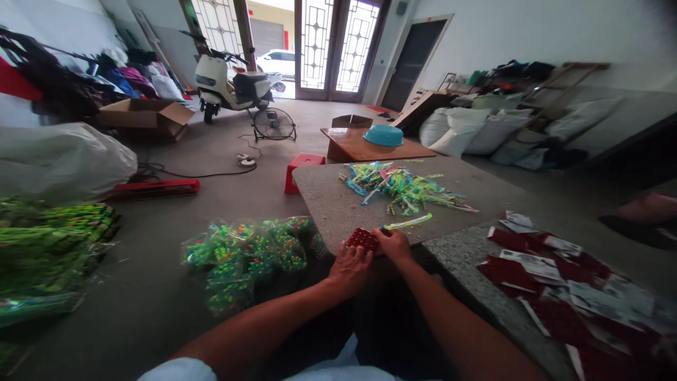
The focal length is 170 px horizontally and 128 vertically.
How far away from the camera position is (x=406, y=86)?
4589mm

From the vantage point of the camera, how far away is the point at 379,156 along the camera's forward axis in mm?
1130

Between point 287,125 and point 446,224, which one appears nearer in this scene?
point 446,224

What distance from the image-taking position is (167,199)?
115.2cm

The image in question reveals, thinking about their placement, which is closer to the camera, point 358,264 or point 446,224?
point 358,264

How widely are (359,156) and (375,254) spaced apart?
767 mm

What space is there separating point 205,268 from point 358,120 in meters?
1.989

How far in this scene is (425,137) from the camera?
2.754 metres

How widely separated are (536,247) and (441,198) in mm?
382

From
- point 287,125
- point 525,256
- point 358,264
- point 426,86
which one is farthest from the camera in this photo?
point 426,86

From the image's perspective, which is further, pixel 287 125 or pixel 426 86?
pixel 426 86

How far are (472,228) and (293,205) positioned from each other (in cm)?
104.6

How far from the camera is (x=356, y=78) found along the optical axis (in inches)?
183.66

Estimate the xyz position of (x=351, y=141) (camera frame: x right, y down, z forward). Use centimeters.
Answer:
(14.7, -49.4, 122.0)

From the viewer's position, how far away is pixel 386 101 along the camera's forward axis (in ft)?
17.574

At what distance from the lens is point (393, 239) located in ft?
1.424

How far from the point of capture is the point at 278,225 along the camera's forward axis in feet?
2.922

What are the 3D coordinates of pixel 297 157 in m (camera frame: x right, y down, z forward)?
(-0.258, -0.368, 1.314)

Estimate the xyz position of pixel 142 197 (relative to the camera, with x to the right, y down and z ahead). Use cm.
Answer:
(-123.7, 4.1, 109.9)

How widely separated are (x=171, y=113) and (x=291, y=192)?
64.19 inches

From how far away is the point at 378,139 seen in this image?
1.304 metres

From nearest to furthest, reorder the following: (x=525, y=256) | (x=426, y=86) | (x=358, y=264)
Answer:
(x=358, y=264), (x=525, y=256), (x=426, y=86)

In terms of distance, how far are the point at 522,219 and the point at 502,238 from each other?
0.737 feet
